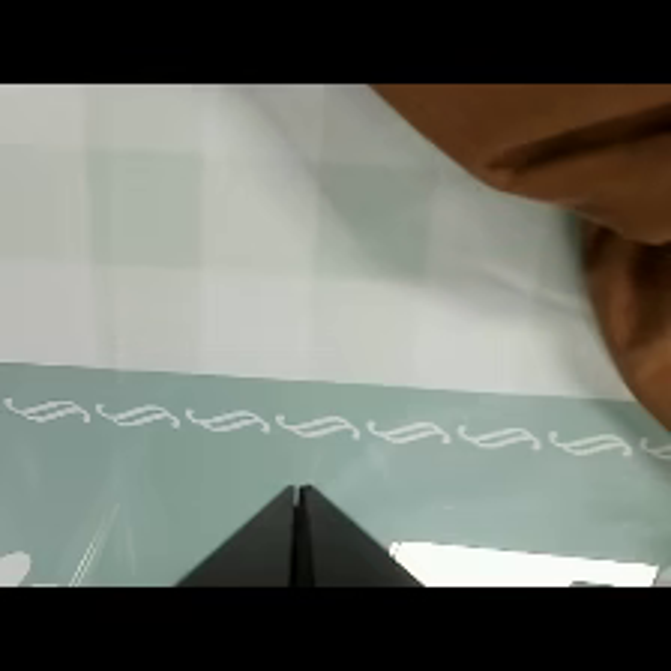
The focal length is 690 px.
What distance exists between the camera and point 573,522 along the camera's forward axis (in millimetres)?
304

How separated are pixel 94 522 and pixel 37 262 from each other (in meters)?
0.119

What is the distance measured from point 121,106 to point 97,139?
1.5cm

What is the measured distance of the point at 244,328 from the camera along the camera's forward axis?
0.273 m

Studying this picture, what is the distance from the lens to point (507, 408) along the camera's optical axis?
284mm

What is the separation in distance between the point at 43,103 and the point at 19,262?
59 mm

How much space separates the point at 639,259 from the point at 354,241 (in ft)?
0.343

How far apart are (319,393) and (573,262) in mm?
110

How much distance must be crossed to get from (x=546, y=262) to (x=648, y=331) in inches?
1.85

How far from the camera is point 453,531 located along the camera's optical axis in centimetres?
30.8

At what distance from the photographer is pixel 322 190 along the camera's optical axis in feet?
0.823

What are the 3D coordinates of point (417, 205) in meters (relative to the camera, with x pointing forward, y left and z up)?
(0.253, -0.047, 0.062)

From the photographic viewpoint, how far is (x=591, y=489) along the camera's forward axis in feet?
0.980

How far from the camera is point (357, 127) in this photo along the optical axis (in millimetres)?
242

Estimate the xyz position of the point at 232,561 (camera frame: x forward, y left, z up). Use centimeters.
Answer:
(14.1, 1.2, -3.9)

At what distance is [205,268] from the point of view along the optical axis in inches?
10.36

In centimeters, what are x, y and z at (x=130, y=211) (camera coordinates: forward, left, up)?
(25.5, 6.0, 6.0)

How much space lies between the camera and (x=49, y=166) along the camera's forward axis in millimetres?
249
